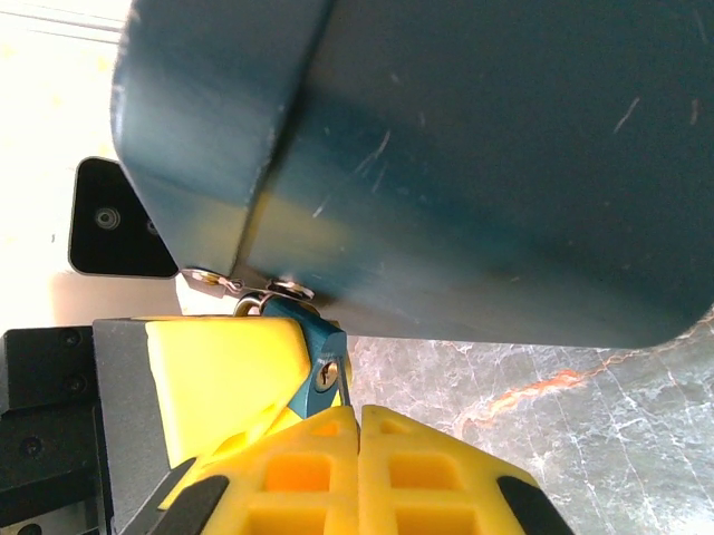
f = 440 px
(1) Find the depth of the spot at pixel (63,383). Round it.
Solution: Its depth is about 13 centimeters.
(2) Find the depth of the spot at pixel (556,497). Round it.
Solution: Somewhere near 16 centimeters.
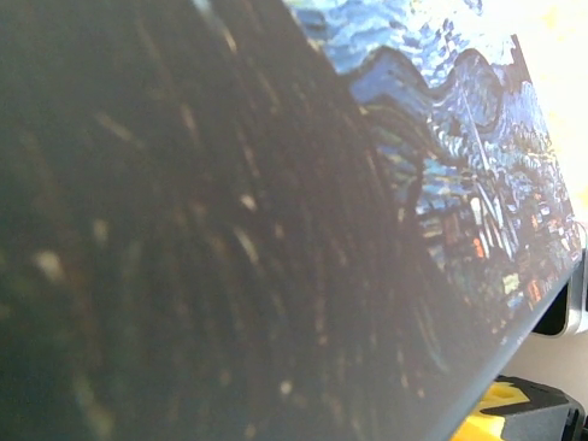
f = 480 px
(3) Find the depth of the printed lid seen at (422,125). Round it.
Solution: Its depth is about 7 centimeters.
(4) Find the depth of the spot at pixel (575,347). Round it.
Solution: Somewhere near 16 centimeters.
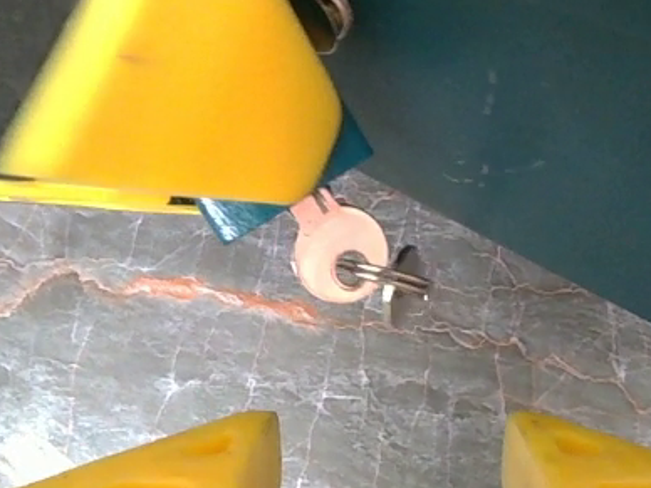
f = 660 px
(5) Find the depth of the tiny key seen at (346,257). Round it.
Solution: Its depth is about 9 centimeters.
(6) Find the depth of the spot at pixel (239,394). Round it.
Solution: Somewhere near 17 centimeters.
